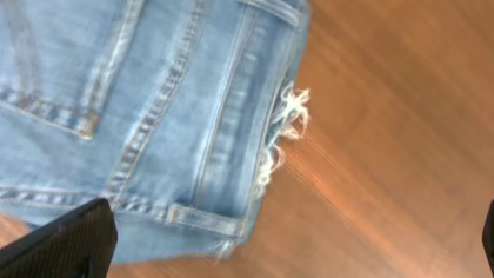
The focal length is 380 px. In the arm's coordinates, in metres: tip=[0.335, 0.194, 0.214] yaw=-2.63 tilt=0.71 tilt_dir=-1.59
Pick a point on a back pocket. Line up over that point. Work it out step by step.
Back pocket: pixel (28, 45)
Going straight down, the gripper lands at: (194, 167)
Gap right in the image: about -0.102 m
Gap up in the image: about 0.076 m
Image right, in the arm's axes = (cos(yaw), sin(yaw)) = (cos(-2.63), sin(-2.63)) = (-0.872, -0.490)
Image up, in the arm's axes = (-sin(yaw), cos(yaw)) = (0.490, -0.872)
Move = gap right * image right + gap up * image up = -0.102 * (-0.872, -0.490) + 0.076 * (0.490, -0.872) = (0.126, -0.016) m
Target = tip + move = (0.335, 0.194) + (0.126, -0.016) = (0.461, 0.178) m
Distance to move = sqrt(0.126^2 + (-0.016)^2) = 0.127 m
Lined up already (within 0.02 m)? 0.127 >= 0.02, so no
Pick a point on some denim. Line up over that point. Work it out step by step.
Denim: pixel (118, 41)
Going straight down, the gripper lands at: (194, 167)
Gap right in the image: about -0.052 m
Gap up in the image: about 0.081 m
Image right, in the arm's axes = (cos(yaw), sin(yaw)) = (cos(-2.63), sin(-2.63)) = (-0.872, -0.490)
Image up, in the arm's axes = (-sin(yaw), cos(yaw)) = (0.490, -0.872)
Move = gap right * image right + gap up * image up = -0.052 * (-0.872, -0.490) + 0.081 * (0.490, -0.872) = (0.085, -0.045) m
Target = tip + move = (0.335, 0.194) + (0.085, -0.045) = (0.420, 0.149) m
Distance to move = sqrt(0.085^2 + (-0.045)^2) = 0.096 m
Lined up already (within 0.02 m)? 0.096 >= 0.02, so no
